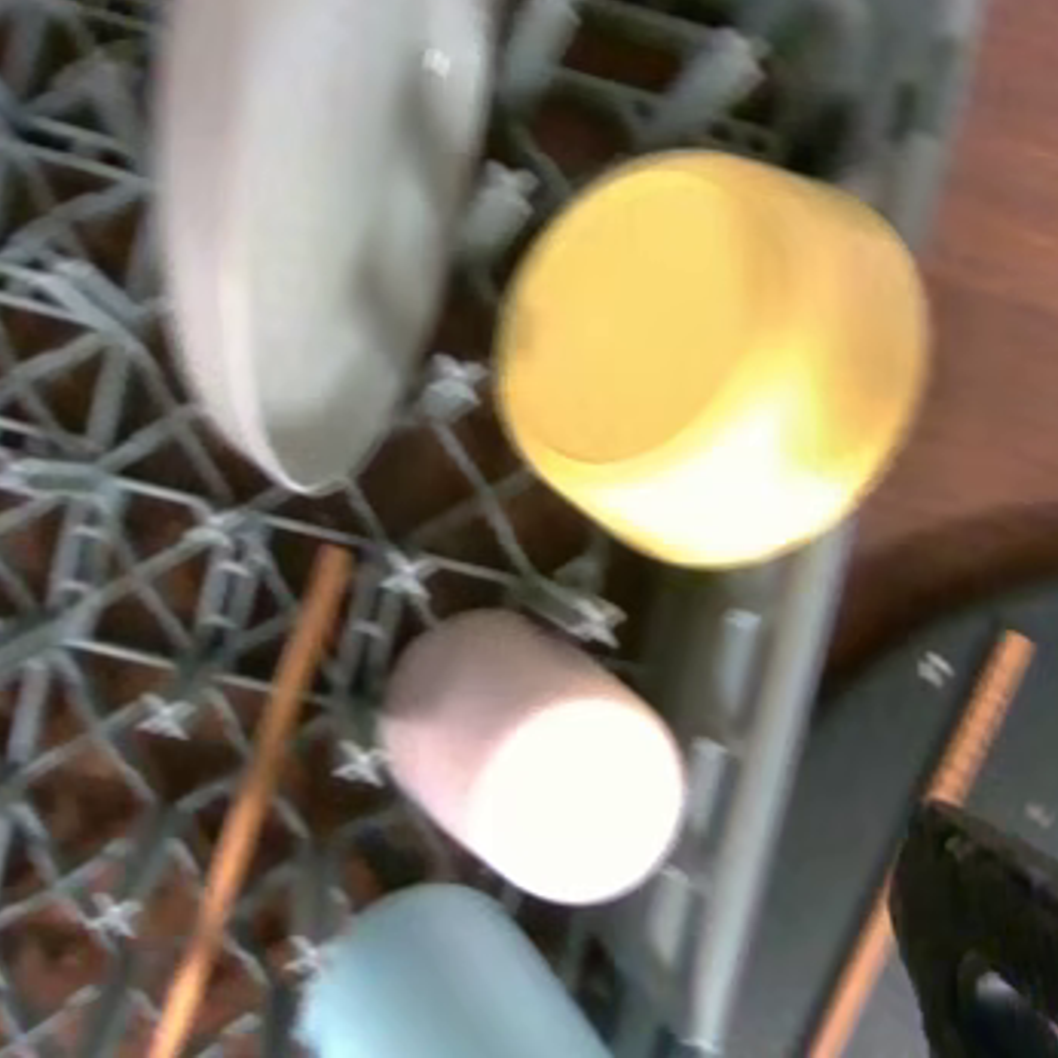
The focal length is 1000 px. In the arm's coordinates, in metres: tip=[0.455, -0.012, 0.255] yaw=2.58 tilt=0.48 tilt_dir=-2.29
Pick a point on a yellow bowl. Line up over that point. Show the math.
Yellow bowl: at (713, 313)
Where the gripper would land: (356, 616)
Error right in the image ≈ 0.085 m
Error up in the image ≈ 0.086 m
Image right, in the arm's axes = (cos(yaw), sin(yaw)) = (cos(2.58), sin(2.58)) = (-0.846, 0.533)
Image up, in the arm's axes = (-sin(yaw), cos(yaw)) = (-0.533, -0.846)
Move = error right · image right + error up · image up = 0.085 · (-0.846, 0.533) + 0.086 · (-0.533, -0.846) = (-0.118, -0.027) m
New position = tip + move = (0.455, -0.012) + (-0.118, -0.027) = (0.337, -0.039) m
Distance to move = √((-0.118)² + (-0.027)²) = 0.121 m
Lined up before the move (within 0.02 m)? 0.121 ≥ 0.02, so no
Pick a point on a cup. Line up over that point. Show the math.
Cup: at (530, 750)
Where the gripper would land: (356, 616)
Error right in the image ≈ 0.043 m
Error up in the image ≈ -0.025 m
Image right, in the arm's axes = (cos(yaw), sin(yaw)) = (cos(2.58), sin(2.58)) = (-0.846, 0.533)
Image up, in the arm's axes = (-sin(yaw), cos(yaw)) = (-0.533, -0.846)
Move = error right · image right + error up · image up = 0.043 · (-0.846, 0.533) + (-0.025) · (-0.533, -0.846) = (-0.023, 0.044) m
New position = tip + move = (0.455, -0.012) + (-0.023, 0.044) = (0.432, 0.032) m
Distance to move = √((-0.023)² + 0.044²) = 0.050 m
Lined up before the move (within 0.02 m)? 0.050 ≥ 0.02, so no
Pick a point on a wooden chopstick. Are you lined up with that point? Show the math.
Wooden chopstick: at (334, 564)
Where the gripper would land: (356, 616)
Error right in the image ≈ -0.007 m
Error up in the image ≈ 0.019 m
Image right, in the arm's axes = (cos(yaw), sin(yaw)) = (cos(2.58), sin(2.58)) = (-0.846, 0.533)
Image up, in the arm's axes = (-sin(yaw), cos(yaw)) = (-0.533, -0.846)
Move = error right · image right + error up · image up = -0.007 · (-0.846, 0.533) + 0.019 · (-0.533, -0.846) = (-0.004, -0.020) m
New position = tip + move = (0.455, -0.012) + (-0.004, -0.020) = (0.451, -0.032) m
Distance to move = √((-0.004)² + (-0.020)²) = 0.02040 m
Lined up (within 0.02 m)? 0.02040 ≥ 0.02, so no
